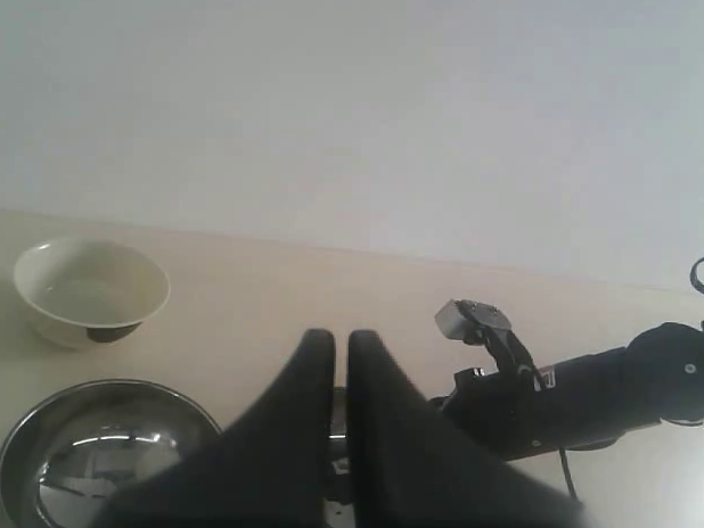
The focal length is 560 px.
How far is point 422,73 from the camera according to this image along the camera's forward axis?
2.190 ft

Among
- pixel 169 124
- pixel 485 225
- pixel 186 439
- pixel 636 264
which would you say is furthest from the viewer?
pixel 636 264

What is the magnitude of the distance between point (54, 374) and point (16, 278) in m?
0.086

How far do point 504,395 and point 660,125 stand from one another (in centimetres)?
65.1

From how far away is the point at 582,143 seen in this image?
83.0 cm

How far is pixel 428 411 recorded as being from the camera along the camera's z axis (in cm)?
7.7

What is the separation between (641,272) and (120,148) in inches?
38.75

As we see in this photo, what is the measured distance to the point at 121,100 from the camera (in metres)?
0.583

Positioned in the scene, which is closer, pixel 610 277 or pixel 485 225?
pixel 485 225

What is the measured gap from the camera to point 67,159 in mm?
604

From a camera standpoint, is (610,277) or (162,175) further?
(610,277)

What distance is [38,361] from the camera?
470 mm

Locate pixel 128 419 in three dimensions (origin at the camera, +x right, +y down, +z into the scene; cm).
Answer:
(-15.6, 10.8, 39.9)

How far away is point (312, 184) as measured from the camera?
73.2cm

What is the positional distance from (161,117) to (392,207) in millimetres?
342

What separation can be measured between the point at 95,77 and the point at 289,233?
12.25 inches

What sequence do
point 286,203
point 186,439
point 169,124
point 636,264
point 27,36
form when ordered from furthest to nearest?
point 636,264 → point 286,203 → point 169,124 → point 27,36 → point 186,439

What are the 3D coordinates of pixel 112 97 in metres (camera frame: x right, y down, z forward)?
(-0.248, -0.173, 0.577)

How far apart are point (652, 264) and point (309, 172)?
76.8cm

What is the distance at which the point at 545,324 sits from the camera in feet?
2.908

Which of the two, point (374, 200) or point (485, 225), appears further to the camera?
point (485, 225)

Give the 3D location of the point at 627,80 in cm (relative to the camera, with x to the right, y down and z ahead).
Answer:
(37.9, -25.4, 77.2)

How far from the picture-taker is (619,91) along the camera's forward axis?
78.2 cm
